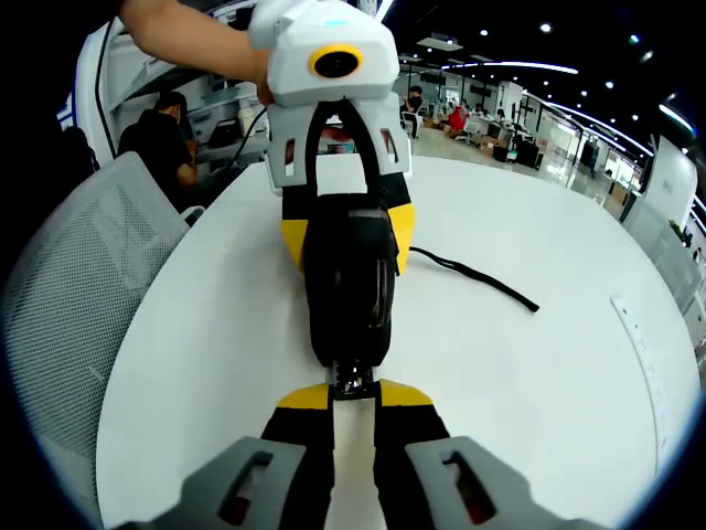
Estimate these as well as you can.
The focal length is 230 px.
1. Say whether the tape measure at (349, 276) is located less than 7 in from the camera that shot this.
Yes
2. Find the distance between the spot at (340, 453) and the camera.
102 mm
